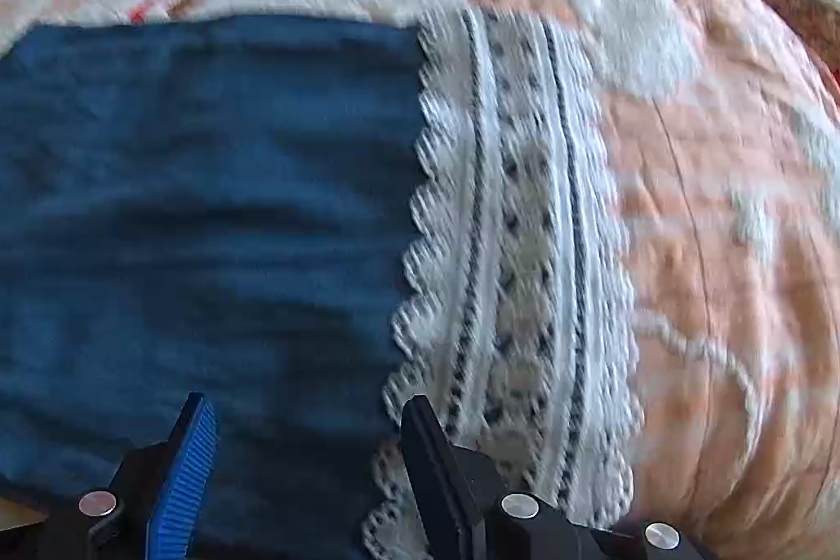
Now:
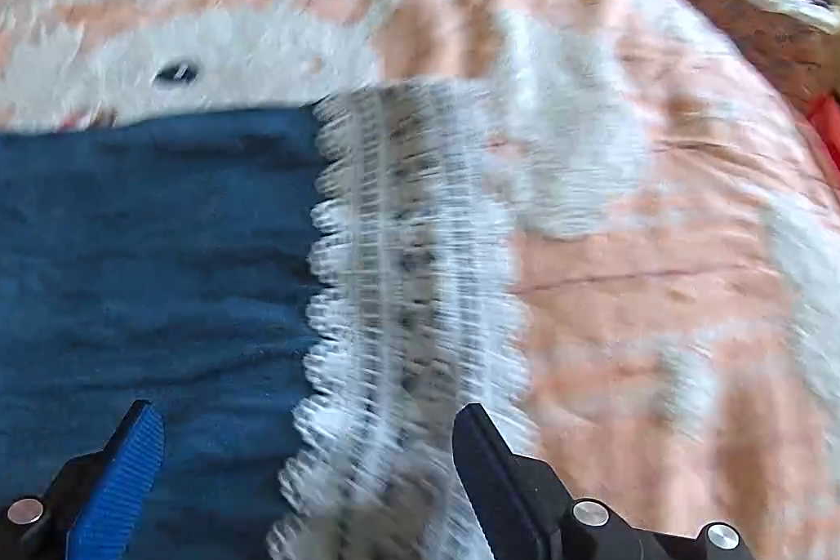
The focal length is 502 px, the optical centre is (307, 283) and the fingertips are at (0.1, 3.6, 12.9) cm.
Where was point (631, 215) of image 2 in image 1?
[690, 95]
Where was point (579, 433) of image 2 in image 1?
[678, 244]
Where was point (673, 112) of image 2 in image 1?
[713, 32]
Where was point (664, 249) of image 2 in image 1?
[718, 121]
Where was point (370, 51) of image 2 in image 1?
out of view
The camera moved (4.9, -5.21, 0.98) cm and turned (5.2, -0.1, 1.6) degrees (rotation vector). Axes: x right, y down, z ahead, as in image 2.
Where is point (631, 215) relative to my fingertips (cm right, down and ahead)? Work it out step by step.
Same point in image 1: (690, 95)
Lens distortion: too large to triangulate
Depth by eye ≈ 17.4 cm
Right of the camera ≈ 13.3 cm
Down from the camera ≈ -2.8 cm
From the fingertips = (right, down, depth) − fingertips = (13.3, -2.8, 17.4) − (0.1, 3.6, 12.9) = (13.2, -6.4, 4.5) cm
Would the fingertips close on that exact spot? no
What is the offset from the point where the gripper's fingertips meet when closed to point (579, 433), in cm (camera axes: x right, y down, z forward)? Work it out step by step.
Same point in image 1: (678, 244)
Lens distortion: too large to triangulate
Depth by eye ≈ 13.4 cm
Right of the camera ≈ 8.4 cm
Down from the camera ≈ 4.7 cm
From the fingertips = (right, down, depth) − fingertips = (8.4, 4.7, 13.4) − (0.1, 3.6, 12.9) = (8.3, 1.1, 0.5) cm
Would the fingertips close on that exact spot? no
